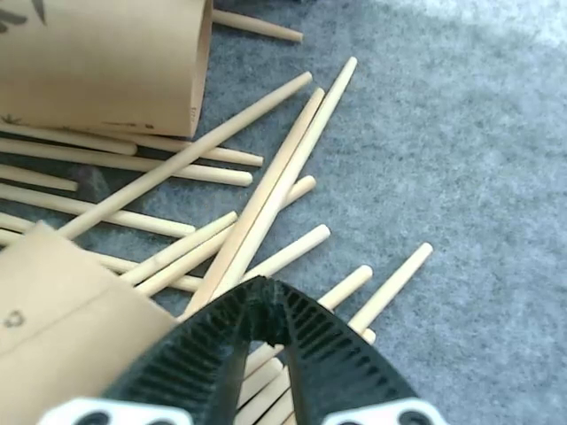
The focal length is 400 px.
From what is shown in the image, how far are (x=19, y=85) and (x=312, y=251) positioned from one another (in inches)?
4.24

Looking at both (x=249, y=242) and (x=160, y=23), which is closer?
(x=160, y=23)

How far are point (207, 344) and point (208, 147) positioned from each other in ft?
0.289

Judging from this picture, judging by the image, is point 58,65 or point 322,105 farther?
point 322,105

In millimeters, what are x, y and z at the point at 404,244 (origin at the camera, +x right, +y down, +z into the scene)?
(43, 12, 156)

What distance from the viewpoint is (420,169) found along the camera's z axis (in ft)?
0.542

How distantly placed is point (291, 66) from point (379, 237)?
8.4cm

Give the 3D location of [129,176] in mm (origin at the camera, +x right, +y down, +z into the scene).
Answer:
(-65, -14, 158)

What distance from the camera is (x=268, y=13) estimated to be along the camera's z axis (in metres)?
0.184

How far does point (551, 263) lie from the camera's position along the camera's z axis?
0.157 meters

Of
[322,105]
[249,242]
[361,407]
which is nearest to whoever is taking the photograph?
[361,407]

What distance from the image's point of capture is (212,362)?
0.289 feet

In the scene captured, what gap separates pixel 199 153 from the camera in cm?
15.8

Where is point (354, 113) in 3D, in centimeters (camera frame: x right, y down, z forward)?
(2.6, -4.3, 17.1)

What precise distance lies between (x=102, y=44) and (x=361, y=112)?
0.101m

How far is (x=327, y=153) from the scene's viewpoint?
0.165 metres

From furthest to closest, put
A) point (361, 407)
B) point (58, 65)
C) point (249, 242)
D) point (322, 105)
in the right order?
point (322, 105) → point (249, 242) → point (58, 65) → point (361, 407)

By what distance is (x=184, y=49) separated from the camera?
11.8 centimetres

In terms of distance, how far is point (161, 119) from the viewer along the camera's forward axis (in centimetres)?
13.1

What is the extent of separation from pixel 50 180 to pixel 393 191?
0.133m

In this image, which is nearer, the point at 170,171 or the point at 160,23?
the point at 160,23

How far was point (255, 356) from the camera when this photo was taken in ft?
0.439

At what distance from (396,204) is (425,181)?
0.053 feet
